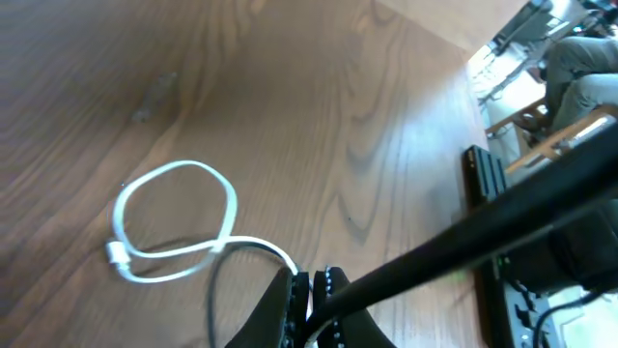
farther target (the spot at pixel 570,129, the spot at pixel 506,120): The spot at pixel 506,120
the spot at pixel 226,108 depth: 36.4 cm
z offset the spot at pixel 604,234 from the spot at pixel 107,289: 5.0 cm
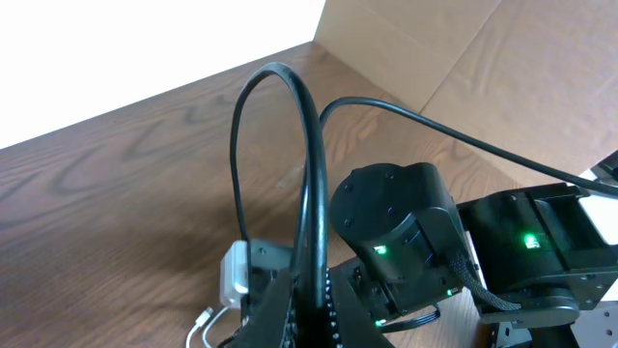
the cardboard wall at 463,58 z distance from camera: 78.9 cm
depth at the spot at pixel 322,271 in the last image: 8.2 cm
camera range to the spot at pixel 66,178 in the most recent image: 45.1 cm
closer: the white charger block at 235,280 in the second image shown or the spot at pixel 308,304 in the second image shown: The spot at pixel 308,304 in the second image shown
